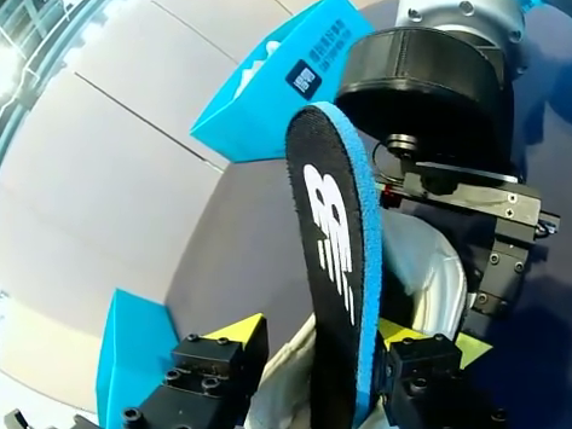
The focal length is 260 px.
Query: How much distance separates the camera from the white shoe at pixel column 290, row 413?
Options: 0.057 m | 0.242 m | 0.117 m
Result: 0.117 m
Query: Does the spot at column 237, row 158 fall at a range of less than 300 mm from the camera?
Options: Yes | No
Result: No
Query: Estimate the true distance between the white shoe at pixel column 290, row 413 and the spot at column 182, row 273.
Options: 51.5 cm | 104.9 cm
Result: 51.5 cm
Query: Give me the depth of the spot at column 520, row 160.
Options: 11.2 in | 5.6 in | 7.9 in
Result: 5.6 in
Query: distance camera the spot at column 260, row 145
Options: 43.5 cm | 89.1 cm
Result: 43.5 cm
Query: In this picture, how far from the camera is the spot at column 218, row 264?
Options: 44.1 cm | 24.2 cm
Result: 44.1 cm
